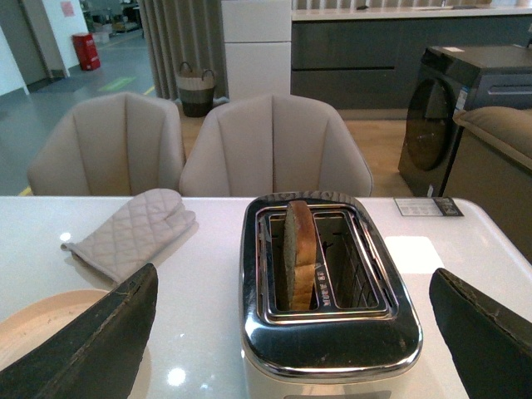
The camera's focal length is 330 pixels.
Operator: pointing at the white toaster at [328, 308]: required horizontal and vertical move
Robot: 4.6 centimetres right, 15.3 centimetres down
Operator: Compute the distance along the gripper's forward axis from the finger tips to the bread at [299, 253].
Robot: 16.3 centimetres
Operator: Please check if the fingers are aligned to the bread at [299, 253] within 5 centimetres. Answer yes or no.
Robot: no
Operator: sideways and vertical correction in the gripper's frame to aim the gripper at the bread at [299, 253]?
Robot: 2.2 centimetres right, 12.2 centimetres down
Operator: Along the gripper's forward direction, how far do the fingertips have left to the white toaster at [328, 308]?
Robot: 12.7 centimetres
